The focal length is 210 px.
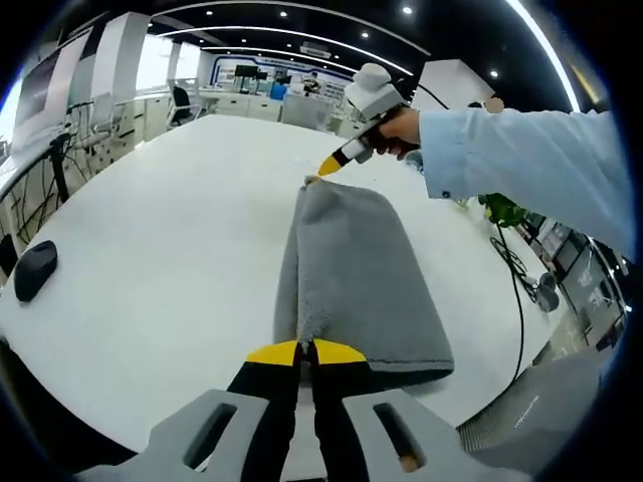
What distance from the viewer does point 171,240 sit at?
21.1 centimetres

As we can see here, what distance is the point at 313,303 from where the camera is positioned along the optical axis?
0.171 metres

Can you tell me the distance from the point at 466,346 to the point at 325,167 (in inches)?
13.37

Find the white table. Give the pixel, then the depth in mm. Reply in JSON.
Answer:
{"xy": [161, 231], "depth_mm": 216}

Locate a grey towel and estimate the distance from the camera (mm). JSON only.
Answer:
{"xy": [347, 271], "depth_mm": 211}

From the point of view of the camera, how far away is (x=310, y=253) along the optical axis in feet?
0.730

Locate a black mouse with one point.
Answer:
[33,271]

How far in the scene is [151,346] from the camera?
0.397 ft

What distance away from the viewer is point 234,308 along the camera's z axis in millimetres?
178

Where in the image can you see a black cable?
(516, 287)

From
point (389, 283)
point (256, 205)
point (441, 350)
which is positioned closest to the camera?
point (441, 350)

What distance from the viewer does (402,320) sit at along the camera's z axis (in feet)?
0.572

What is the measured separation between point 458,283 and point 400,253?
0.158m

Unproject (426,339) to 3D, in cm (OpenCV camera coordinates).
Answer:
(10.2, 8.6, 16.0)

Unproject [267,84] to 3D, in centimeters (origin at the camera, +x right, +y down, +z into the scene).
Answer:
(-123.1, -424.7, 438.9)

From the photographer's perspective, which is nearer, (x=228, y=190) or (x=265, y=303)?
(x=265, y=303)

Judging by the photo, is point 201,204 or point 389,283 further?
point 201,204

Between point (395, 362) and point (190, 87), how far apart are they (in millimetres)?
3066

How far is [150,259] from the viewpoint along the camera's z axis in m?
0.182

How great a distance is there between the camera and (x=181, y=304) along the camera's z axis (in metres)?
0.161

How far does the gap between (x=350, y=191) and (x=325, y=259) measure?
8.17 inches
